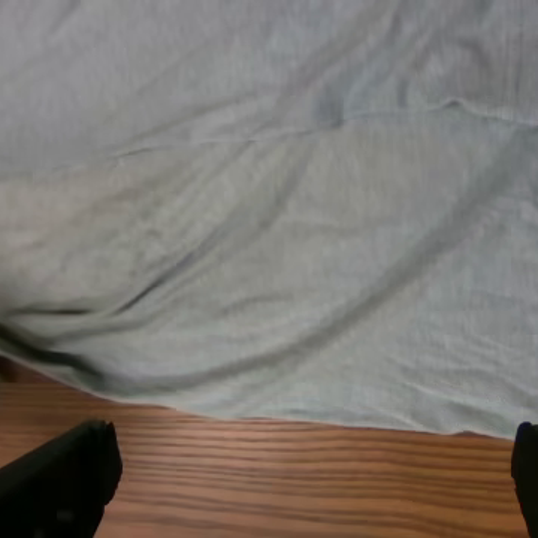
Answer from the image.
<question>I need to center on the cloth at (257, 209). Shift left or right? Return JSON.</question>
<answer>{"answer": "left"}</answer>
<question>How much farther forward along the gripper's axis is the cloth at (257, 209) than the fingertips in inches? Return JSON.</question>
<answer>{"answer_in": 7.8}</answer>
